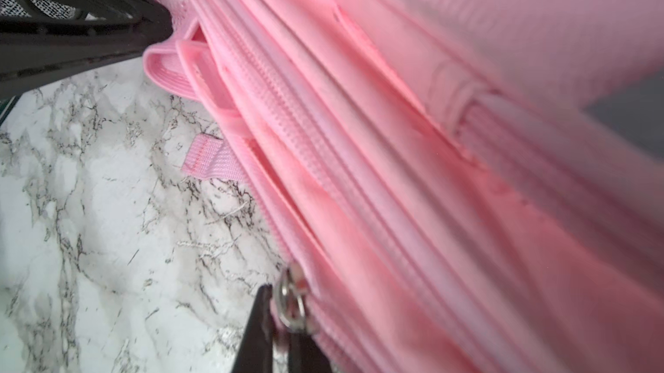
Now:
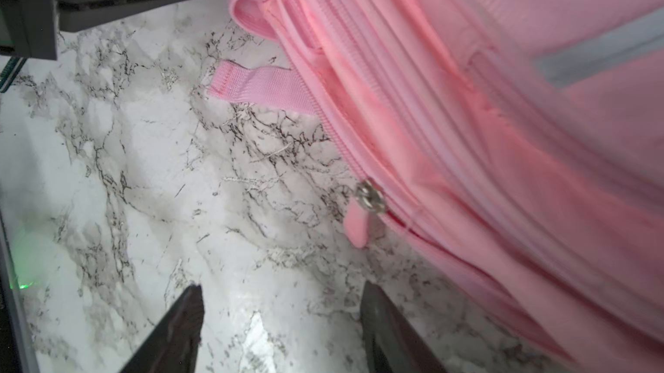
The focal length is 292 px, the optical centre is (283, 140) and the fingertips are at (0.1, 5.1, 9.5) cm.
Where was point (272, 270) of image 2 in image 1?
[221, 355]
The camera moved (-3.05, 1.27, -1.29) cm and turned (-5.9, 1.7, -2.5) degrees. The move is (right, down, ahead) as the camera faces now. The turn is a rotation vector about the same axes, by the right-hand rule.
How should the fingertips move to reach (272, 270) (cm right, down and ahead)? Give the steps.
In image 1: (221, 355)
Lens distortion: small
With the camera's turn undone = (221, 355) rotated by (5.9, -1.7, 2.5) degrees = (208, 310)
Disparity in x = 208 - 272 = -64 px
Pixels from centre = 208 - 283 = -75 px
Depth = (focal length * move right - pixels from centre * move ahead) / disparity = (292 * (-3.05) - (-75) * (-1.29)) / (-64) = (-890.6 - 96.75) / (-64) = -987.35 / (-64) = 15.4 cm
Right of the camera: about -0.6 cm
Down from the camera: about 6.4 cm
Offset = (right, down, depth) - fingertips = (-0.6, 6.4, 15.4) - (0.1, 5.1, 9.5) = (-0.7, 1.3, 5.9) cm
Is that point where the fingertips would close? no
